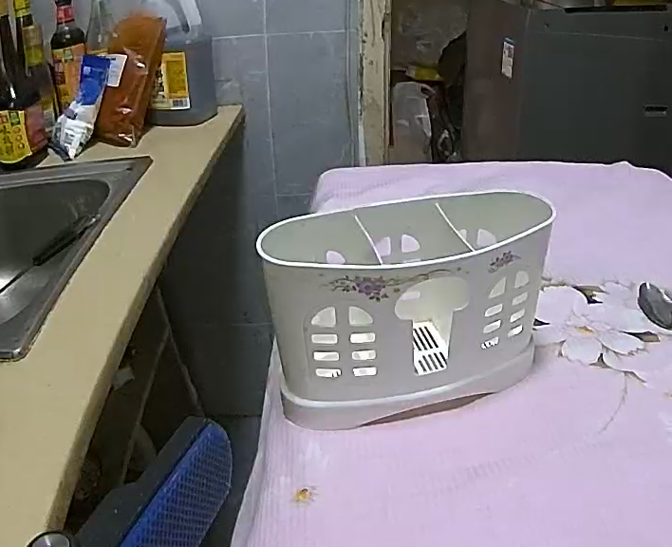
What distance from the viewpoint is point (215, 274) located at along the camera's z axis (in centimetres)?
116.5

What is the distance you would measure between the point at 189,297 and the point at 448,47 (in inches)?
49.20

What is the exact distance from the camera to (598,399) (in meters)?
0.38

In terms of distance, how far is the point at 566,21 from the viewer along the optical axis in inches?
47.85

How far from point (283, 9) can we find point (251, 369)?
0.76m

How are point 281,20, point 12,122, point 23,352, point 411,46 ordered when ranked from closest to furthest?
point 23,352, point 12,122, point 281,20, point 411,46

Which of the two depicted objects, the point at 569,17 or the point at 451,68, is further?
the point at 451,68

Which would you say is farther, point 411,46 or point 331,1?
point 411,46

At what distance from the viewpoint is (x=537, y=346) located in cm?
43.7

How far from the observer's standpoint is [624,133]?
136.9cm

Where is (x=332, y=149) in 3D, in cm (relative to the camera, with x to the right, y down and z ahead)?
(-1.0, -22.0, 103.6)

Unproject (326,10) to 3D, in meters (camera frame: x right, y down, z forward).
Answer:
(-0.030, -0.430, 0.902)

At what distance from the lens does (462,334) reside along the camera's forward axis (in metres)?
0.36

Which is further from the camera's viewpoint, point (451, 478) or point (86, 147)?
point (86, 147)

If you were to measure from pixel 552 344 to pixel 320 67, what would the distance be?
692 mm

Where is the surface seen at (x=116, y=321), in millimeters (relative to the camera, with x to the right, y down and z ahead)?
(-196, 42, 489)

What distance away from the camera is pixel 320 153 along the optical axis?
3.404 ft

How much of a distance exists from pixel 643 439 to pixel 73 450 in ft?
1.28

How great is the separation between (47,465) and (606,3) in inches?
57.90

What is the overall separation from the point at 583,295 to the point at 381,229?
205 millimetres

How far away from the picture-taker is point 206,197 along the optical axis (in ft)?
3.55

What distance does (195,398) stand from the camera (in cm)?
123.2

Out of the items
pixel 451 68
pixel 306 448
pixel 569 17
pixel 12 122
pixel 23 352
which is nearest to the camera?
pixel 306 448
